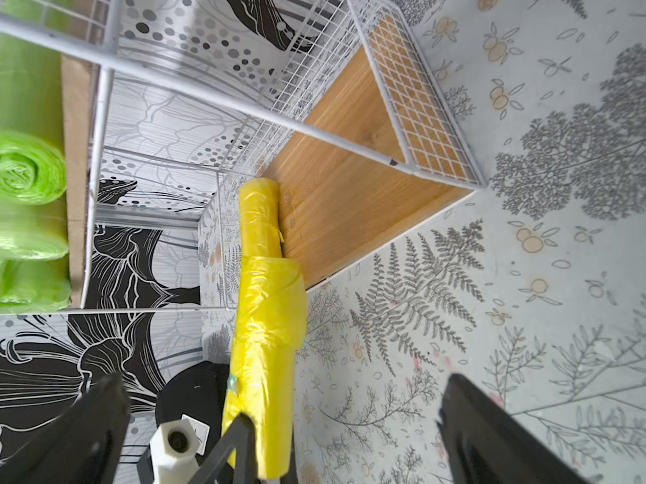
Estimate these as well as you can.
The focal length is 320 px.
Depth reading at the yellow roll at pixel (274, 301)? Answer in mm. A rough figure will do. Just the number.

233

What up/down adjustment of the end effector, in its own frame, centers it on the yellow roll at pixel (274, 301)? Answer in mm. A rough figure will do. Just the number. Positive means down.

73

